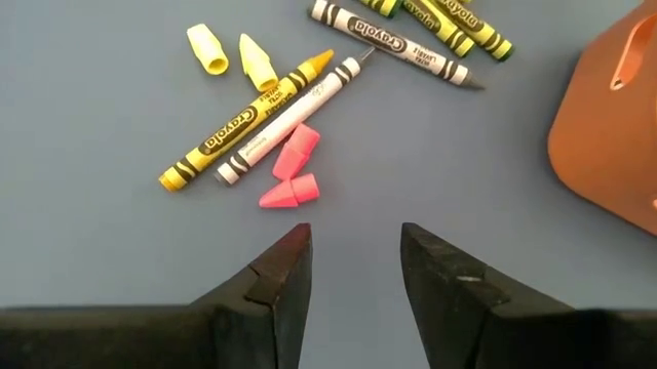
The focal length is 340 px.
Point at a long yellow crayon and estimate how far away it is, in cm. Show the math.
Position in the image: (203, 154)
Opposite edges: (165, 186), (331, 50)
Span in pixels = √((331 − 165)² + (186 − 50)²) = 215 px
Physical span ≈ 9.2 cm
Depth = focal length × physical span ÷ span in pixels = 340 × 9.2 ÷ 215 = 14.5 cm
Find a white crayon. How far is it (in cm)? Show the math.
Position in the image: (279, 128)
Opposite edges: (219, 180), (370, 48)
Span in pixels = √((370 − 219)² + (180 − 48)²) = 201 px
Physical span ≈ 9.1 cm
Depth = focal length × physical span ÷ span in pixels = 340 × 9.1 ÷ 201 = 15.4 cm
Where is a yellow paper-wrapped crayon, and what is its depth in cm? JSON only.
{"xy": [448, 27], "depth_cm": 15.6}
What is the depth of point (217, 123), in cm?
14.5
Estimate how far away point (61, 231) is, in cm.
13.3
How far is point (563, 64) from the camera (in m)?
0.17
